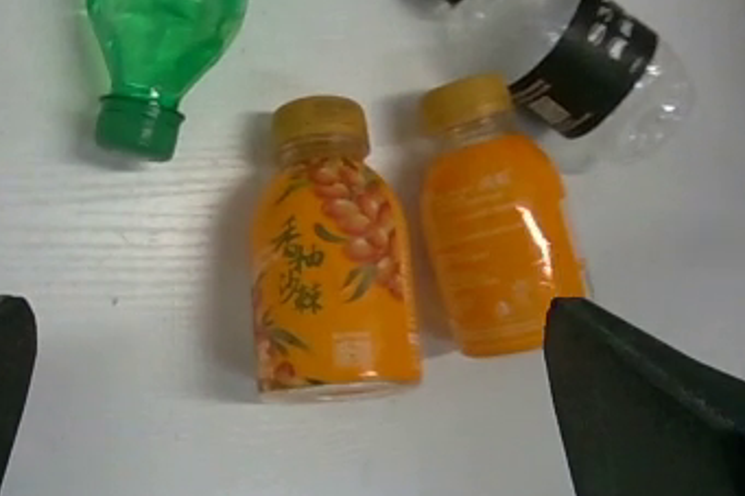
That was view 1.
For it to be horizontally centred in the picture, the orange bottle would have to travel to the left.
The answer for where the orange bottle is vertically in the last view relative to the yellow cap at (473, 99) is down.
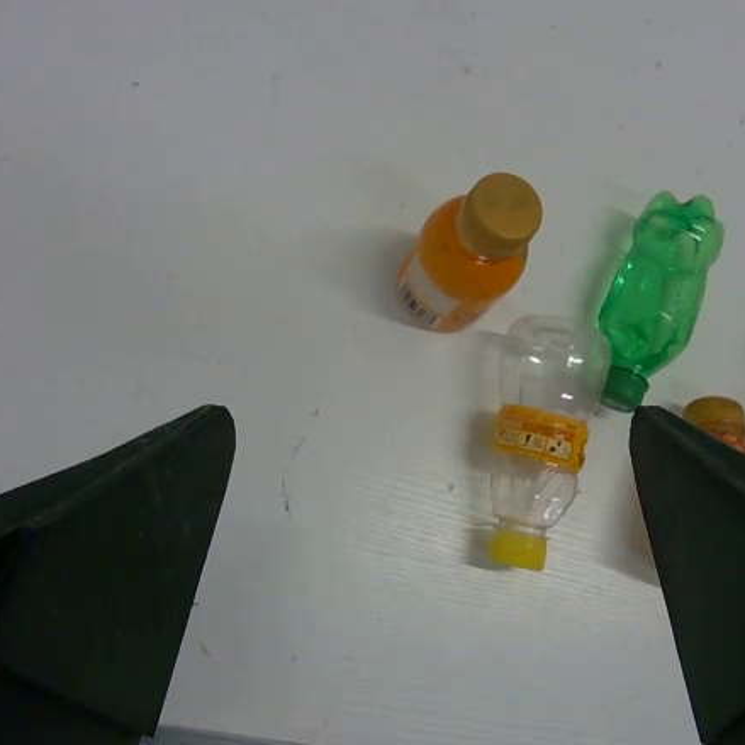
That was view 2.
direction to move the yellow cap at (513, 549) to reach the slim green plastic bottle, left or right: right
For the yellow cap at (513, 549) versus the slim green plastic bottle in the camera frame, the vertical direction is down.
